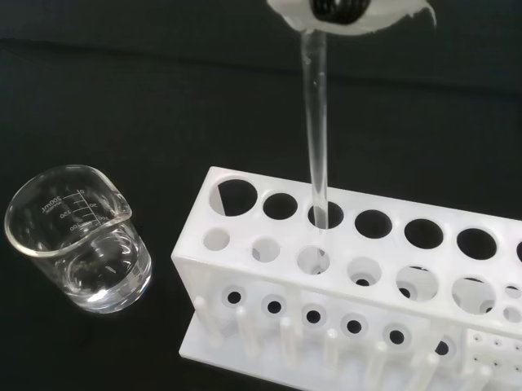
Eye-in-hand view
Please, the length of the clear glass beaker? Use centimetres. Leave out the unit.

11.3

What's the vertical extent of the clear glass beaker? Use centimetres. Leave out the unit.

9.8

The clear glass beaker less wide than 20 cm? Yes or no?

Yes.

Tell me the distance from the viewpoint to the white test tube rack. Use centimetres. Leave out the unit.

26.8

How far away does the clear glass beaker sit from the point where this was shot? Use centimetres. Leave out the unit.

36.7

